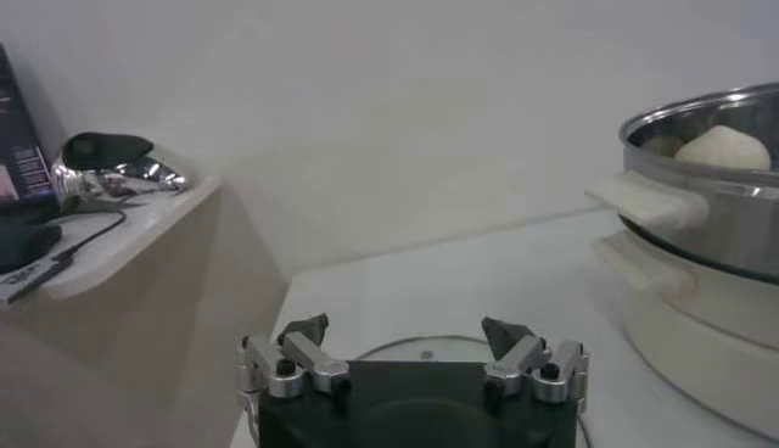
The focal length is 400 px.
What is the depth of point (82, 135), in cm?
59.2
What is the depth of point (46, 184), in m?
0.64
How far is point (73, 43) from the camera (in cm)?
59.5
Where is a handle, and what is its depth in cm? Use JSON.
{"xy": [659, 206], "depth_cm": 28.1}
